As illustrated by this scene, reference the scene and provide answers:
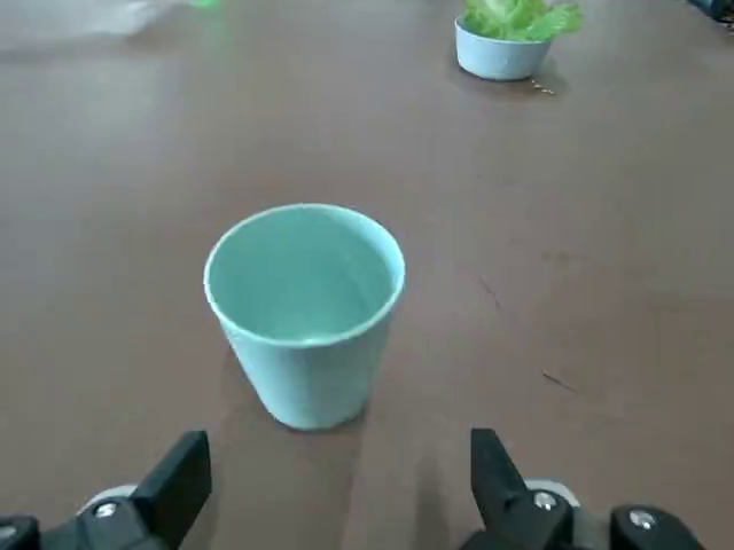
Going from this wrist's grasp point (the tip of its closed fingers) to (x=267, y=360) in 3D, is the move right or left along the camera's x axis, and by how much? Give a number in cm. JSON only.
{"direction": "left", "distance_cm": 2.7}

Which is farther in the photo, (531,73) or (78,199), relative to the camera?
(531,73)

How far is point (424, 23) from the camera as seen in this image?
2.226 ft

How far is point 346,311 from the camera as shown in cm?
22.6

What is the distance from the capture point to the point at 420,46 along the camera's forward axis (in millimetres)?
604

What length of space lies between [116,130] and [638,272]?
448mm

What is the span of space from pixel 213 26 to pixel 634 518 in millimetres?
729

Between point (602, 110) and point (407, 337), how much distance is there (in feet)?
1.28

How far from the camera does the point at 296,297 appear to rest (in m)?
0.23

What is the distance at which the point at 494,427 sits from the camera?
0.701ft

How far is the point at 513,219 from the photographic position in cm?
33.3

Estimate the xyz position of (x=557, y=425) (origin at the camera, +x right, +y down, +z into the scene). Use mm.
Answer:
(92, 73, 216)

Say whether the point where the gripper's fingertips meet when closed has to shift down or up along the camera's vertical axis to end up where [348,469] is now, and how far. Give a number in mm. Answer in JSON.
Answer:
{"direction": "down", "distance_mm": 31}

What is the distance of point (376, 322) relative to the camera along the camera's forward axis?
0.16 m

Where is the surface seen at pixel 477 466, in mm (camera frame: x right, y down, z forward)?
(32, 56, 130)

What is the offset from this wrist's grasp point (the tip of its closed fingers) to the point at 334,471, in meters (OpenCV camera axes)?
(-0.007, 0.032, 0.041)

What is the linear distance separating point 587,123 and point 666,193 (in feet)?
0.42

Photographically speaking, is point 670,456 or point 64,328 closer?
point 670,456

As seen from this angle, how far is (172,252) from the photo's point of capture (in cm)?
29.3

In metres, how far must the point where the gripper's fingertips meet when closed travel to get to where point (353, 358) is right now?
0.03

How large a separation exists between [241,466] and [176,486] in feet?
0.28

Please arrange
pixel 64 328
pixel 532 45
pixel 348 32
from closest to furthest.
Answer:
pixel 64 328 → pixel 532 45 → pixel 348 32

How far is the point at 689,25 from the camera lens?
72.6 cm

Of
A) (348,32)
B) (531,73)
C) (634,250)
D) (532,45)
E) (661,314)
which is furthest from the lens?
(348,32)

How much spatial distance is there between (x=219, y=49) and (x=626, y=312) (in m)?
0.55

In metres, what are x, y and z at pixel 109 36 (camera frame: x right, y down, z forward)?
(-0.343, -0.320, 0.584)

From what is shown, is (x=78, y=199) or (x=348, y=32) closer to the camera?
(x=78, y=199)
